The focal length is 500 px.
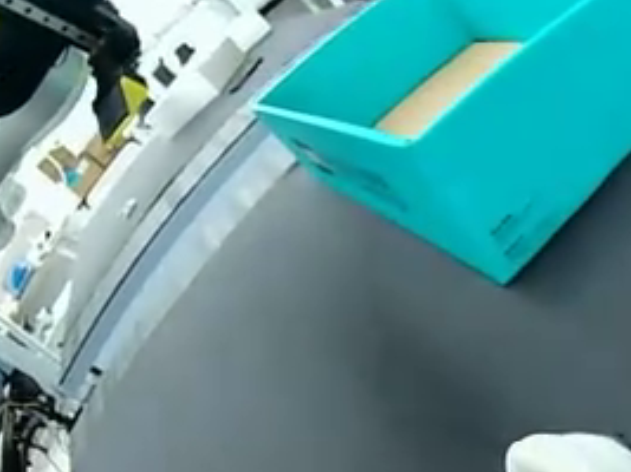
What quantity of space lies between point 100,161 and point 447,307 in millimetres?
4269

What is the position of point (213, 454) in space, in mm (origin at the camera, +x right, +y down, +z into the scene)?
(-112, 205, 460)

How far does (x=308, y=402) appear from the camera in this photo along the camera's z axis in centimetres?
40.3

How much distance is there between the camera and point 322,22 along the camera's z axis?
150.2 centimetres

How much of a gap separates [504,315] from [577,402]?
89 millimetres

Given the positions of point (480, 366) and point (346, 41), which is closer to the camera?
point (480, 366)

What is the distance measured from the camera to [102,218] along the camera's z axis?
6.544ft

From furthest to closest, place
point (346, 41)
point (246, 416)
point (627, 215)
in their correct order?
point (346, 41) → point (246, 416) → point (627, 215)

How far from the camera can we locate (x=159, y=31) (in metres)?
3.444

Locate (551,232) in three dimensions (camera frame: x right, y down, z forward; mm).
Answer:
(168, -8, 333)

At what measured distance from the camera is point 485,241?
0.312 m

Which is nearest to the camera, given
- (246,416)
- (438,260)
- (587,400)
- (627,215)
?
(587,400)

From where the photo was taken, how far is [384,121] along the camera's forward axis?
63.6 cm

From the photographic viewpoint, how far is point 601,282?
283mm

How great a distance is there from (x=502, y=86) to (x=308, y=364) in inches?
11.15

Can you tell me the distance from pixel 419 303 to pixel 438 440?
121mm

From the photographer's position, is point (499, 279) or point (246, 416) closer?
point (499, 279)

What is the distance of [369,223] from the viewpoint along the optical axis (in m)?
0.509

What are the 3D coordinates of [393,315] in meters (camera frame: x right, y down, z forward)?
(0.064, 0.064, 0.398)

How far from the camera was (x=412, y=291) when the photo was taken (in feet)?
1.312

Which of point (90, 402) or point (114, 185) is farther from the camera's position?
point (114, 185)

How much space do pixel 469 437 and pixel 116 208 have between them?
1.796 m

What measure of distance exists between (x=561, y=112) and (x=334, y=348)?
263 mm
